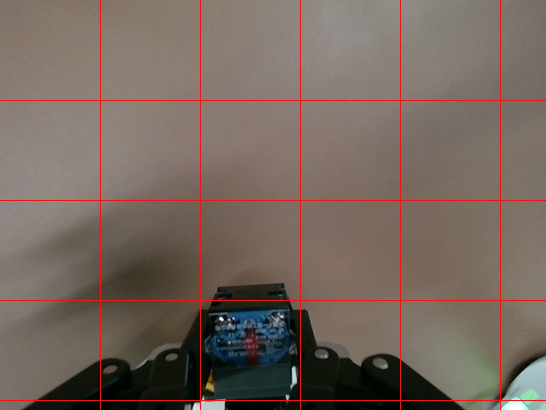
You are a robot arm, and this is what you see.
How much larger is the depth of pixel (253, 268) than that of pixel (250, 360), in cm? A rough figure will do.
35
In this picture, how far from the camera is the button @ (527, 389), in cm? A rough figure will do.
54
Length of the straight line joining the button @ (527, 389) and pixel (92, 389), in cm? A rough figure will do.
70
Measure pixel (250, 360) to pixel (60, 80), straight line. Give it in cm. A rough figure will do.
42
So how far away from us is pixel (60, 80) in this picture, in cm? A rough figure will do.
39
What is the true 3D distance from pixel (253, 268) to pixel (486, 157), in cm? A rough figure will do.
36
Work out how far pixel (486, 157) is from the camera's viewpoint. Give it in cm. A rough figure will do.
46
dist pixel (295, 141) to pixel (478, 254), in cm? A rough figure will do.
33
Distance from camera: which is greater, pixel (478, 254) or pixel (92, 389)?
pixel (478, 254)
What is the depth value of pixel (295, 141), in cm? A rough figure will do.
43
